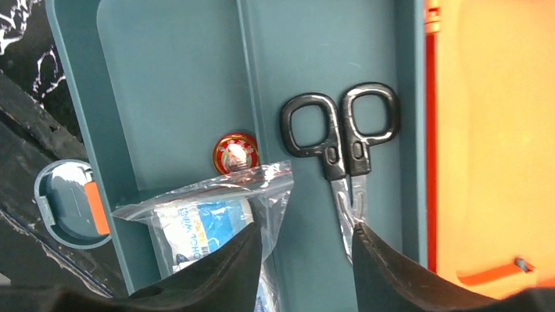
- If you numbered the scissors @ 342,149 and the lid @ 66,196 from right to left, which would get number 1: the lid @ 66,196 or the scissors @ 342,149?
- The scissors
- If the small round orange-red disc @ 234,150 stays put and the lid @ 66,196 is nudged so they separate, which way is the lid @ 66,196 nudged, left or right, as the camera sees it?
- Left
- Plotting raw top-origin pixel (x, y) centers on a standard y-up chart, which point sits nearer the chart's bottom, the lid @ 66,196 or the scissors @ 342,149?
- The scissors
